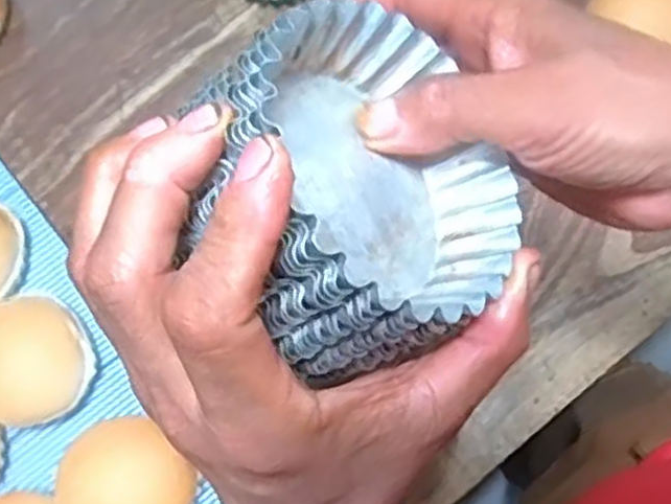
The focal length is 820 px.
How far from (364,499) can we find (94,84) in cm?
53.6

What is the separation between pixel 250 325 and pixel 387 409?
0.059 m

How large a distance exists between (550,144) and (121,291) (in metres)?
0.131

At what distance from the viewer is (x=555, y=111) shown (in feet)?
0.801

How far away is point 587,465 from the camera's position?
1.901 ft

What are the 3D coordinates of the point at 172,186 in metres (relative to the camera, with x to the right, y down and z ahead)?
(-0.039, -0.016, 0.210)

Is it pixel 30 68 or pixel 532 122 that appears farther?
pixel 30 68

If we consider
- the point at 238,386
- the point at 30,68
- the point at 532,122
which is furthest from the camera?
the point at 30,68

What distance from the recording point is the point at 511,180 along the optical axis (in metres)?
0.273

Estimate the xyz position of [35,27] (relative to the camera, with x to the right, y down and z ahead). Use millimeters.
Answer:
(-248, -186, 730)

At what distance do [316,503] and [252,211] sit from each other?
0.095 metres

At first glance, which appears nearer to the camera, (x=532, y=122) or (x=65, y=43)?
(x=532, y=122)

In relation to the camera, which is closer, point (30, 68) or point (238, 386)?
point (238, 386)

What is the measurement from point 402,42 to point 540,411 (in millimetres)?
399

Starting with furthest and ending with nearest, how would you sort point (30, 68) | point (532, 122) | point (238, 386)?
point (30, 68)
point (532, 122)
point (238, 386)

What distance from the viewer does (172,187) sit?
8.28 inches

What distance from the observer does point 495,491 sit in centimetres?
126.1

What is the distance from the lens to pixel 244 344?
0.660 feet

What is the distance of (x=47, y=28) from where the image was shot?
0.730m

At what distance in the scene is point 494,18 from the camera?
0.896 ft

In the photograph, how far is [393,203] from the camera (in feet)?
0.890

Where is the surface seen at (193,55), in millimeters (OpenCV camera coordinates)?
(-115, -162, 711)
